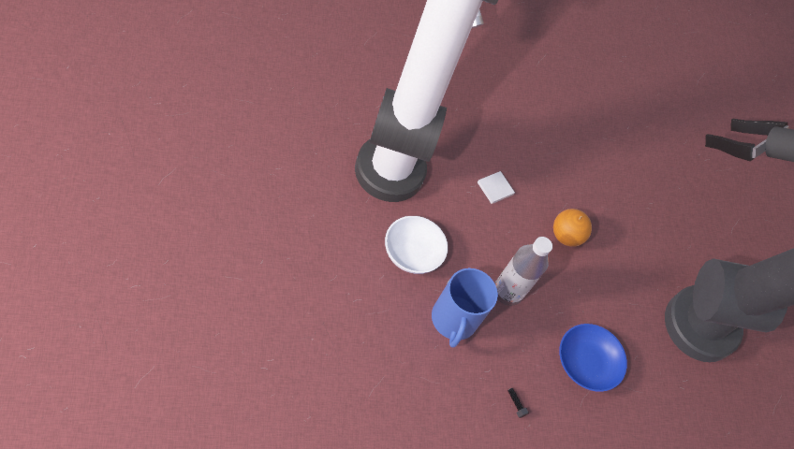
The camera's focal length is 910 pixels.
Operator: How far off is the bottle @ (523, 271) from whoever took this picture? A rough figure will do. Tell me briefly.
Robot: Maybe 5 feet.
Operator: What's the range from the camera to the mug @ (470, 298)? A rough figure will do. Tell me briefly.
Robot: About 5 feet from the camera.
Operator: What's the depth to the surface at (392, 157)? A rough figure will do. Tell me briefly.
Robot: Close to 5 feet.
Operator: Camera-to-surface at (176, 200) range? A rough figure will do. Tell me briefly.
Robot: Somewhere near 5 feet.
Operator: Distance of the tile @ (495, 187) from camera < 8 feet?
Robot: yes
Operator: The surface at (536, 27) closer than the bolt @ (518, 404)?
Robot: no
Operator: depth from camera for the surface at (744, 214)
A rough figure will do. Tell me briefly.
Robot: Approximately 6 feet.
Operator: Tell me if the surface at (634, 421) is nearer to the camera than 10 feet.
Robot: yes
